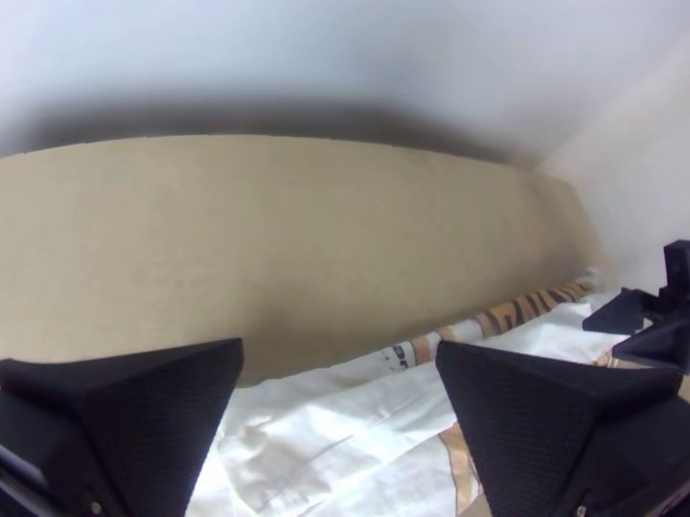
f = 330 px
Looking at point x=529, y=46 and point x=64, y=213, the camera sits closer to point x=64, y=213.
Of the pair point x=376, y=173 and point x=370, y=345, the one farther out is point x=376, y=173.
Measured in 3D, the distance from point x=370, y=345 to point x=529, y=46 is 63.8 centimetres.
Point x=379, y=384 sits 22.1 centimetres from the camera.
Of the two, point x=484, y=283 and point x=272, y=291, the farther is point x=484, y=283.
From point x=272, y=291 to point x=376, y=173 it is 17.6 centimetres.
